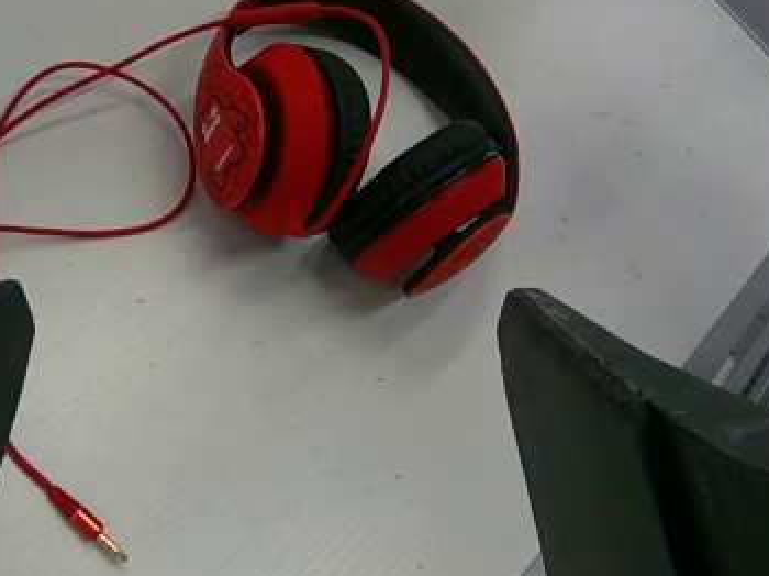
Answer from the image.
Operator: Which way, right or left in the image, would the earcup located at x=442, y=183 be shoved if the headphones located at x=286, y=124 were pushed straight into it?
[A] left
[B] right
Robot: B
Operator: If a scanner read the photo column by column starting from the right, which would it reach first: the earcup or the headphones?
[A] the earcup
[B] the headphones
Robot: A
